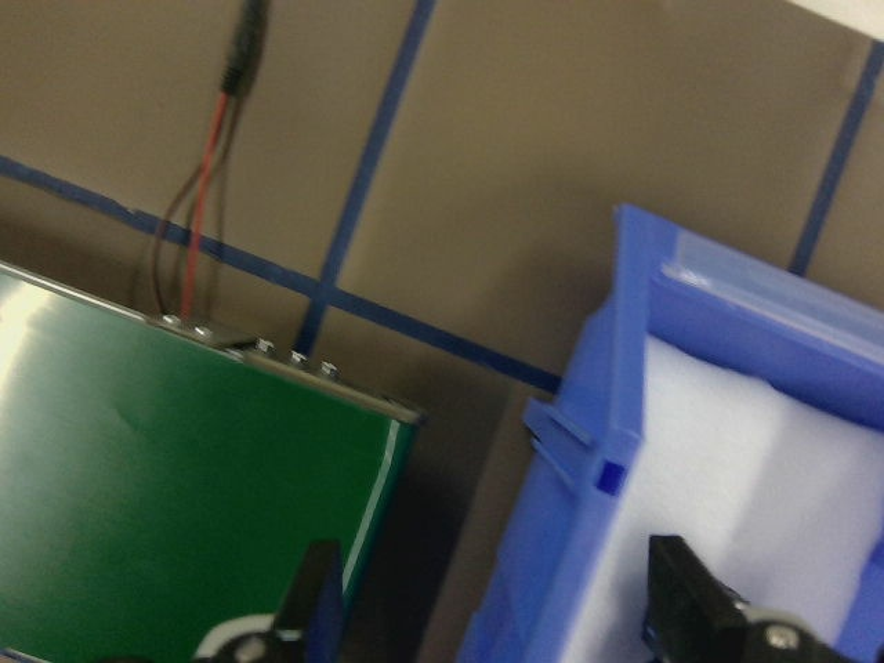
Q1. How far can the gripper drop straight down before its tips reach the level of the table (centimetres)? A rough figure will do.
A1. 19 centimeters.

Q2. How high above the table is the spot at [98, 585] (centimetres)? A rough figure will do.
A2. 7 centimeters.

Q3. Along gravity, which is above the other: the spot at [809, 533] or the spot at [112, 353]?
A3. The spot at [112, 353].

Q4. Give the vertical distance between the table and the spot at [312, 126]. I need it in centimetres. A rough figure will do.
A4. 0 centimeters.

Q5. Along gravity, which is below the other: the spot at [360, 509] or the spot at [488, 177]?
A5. The spot at [488, 177].

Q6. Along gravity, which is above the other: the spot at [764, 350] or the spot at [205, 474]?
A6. The spot at [205, 474].

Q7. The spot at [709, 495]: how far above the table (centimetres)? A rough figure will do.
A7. 3 centimeters.

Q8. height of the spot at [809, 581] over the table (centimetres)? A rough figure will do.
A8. 3 centimeters.

